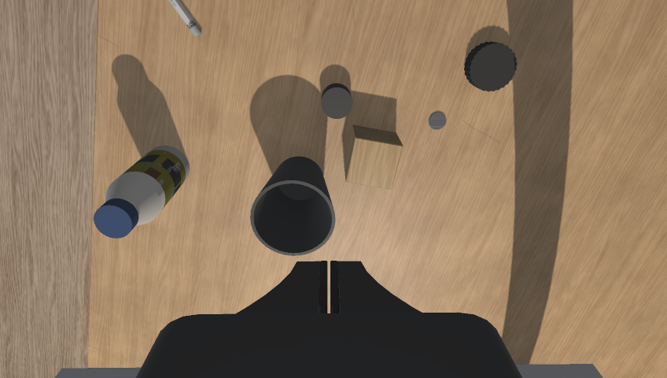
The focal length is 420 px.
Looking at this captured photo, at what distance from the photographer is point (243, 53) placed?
0.407 m

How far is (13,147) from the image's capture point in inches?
55.04

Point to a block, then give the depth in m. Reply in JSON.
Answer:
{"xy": [372, 157], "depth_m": 0.402}

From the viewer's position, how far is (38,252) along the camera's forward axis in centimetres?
156.1

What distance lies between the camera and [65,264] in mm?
1585

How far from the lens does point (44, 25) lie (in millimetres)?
1249

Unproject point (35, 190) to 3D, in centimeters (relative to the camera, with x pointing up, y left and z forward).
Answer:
(-0.4, 103.7, 146.1)

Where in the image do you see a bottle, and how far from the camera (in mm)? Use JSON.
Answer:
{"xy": [141, 191], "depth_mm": 358}

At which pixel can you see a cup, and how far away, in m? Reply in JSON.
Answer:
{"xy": [294, 209], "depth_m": 0.450}

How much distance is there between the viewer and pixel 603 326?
0.550 m

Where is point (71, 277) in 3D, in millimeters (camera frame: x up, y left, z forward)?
(-338, 1003, 1608)

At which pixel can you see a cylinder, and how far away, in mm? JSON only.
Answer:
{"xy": [337, 101], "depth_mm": 404}

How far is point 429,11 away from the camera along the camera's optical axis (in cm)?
39.4

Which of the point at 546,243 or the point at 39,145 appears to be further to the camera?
the point at 39,145

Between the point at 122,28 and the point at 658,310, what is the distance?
70.5cm

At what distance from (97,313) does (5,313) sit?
1.559 metres

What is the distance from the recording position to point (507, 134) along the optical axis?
0.443 metres

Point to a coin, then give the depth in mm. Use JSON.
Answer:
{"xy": [437, 120], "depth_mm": 434}

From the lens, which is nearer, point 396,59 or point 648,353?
point 396,59

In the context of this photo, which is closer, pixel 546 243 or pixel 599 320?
pixel 546 243

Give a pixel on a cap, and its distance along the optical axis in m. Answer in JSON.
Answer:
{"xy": [490, 66], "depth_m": 0.398}

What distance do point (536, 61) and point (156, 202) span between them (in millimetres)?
383

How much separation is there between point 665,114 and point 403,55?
0.282m
